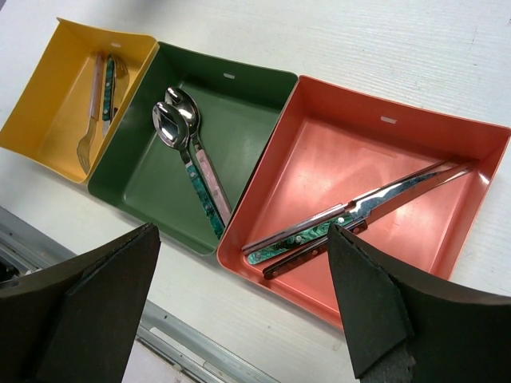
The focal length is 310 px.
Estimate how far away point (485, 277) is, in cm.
27.4
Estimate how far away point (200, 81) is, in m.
0.41
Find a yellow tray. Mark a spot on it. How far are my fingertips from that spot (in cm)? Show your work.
Where the fingertips would meet: at (242, 231), depth ≈ 14.9 cm
Yellow tray: at (48, 104), depth ≈ 46.1 cm
Ahead = object depth − fingertip depth = 46.1 − 14.9 = 31.2 cm
Right of the fingertips ≈ -30.3 cm
Down from the fingertips ≈ -15.4 cm
Total distance = √(ahead² + right² + down²) = √(31.2² + (-30.3)² + (-15.4)²) = 46.1 cm
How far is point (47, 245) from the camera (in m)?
0.43
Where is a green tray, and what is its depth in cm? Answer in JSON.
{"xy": [151, 191], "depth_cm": 39.8}
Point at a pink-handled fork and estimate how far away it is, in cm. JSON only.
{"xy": [89, 128], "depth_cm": 44.0}
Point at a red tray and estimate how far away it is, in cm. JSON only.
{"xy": [351, 151], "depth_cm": 33.6}
